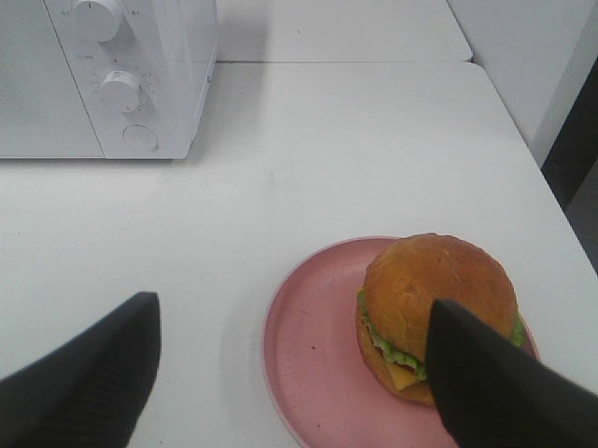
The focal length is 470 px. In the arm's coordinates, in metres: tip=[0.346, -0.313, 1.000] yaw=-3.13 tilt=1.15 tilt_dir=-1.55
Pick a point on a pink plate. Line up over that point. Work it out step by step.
Pink plate: pixel (308, 359)
Going straight down, the gripper lands: below the picture
Gap right in the picture ≈ 0.012 m
Gap up in the picture ≈ 0.112 m
Picture right, in the arm's axes = (cos(yaw), sin(yaw)) = (cos(-3.13), sin(-3.13)) = (-1.000, -0.012)
Picture up, in the arm's axes = (-sin(yaw), cos(yaw)) = (0.012, -1.000)
Move = gap right × picture right + gap up × picture up = 0.012 × (-1.000, -0.012) + 0.112 × (0.012, -1.000) = (-0.011, -0.112) m
Target = tip + move = (0.346, -0.313) + (-0.011, -0.112) = (0.335, -0.425) m
Distance to move = √((-0.011)² + (-0.112)²) = 0.113 m
Lined up before moving (within 0.02 m)? 0.113 ≥ 0.02, so no
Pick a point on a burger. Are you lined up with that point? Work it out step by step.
Burger: pixel (432, 281)
Going straight down, the gripper lands: below the picture
Gap right in the picture ≈ 0.088 m
Gap up in the picture ≈ 0.114 m
Picture right, in the arm's axes = (cos(yaw), sin(yaw)) = (cos(-3.13), sin(-3.13)) = (-1.000, -0.012)
Picture up, in the arm's axes = (-sin(yaw), cos(yaw)) = (0.012, -1.000)
Move = gap right × picture right + gap up × picture up = 0.088 × (-1.000, -0.012) + 0.114 × (0.012, -1.000) = (-0.087, -0.115) m
Target = tip + move = (0.346, -0.313) + (-0.087, -0.115) = (0.259, -0.428) m
Distance to move = √((-0.087)² + (-0.115)²) = 0.144 m
Lined up (within 0.02 m)? 0.144 ≥ 0.02, so no
